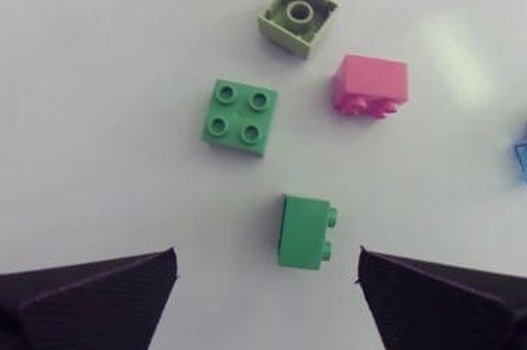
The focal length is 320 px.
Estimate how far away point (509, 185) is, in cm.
16.5
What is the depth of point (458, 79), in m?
0.166
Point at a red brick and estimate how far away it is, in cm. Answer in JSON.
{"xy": [372, 85], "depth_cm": 13.7}
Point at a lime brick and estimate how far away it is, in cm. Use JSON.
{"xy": [297, 16], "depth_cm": 15.6}
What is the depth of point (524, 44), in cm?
16.5
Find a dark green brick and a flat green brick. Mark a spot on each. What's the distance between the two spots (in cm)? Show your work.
Dark green brick: at (308, 232), depth ≈ 13.8 cm
Flat green brick: at (240, 115), depth ≈ 14.9 cm
Difference across the image ≈ 6.1 cm
Depth difference = 14.9 − 13.8 = 1.1 cm
Distance = √(difference across the image² + depth difference²) = √(6.1² + 1.1²) = 6.2 cm
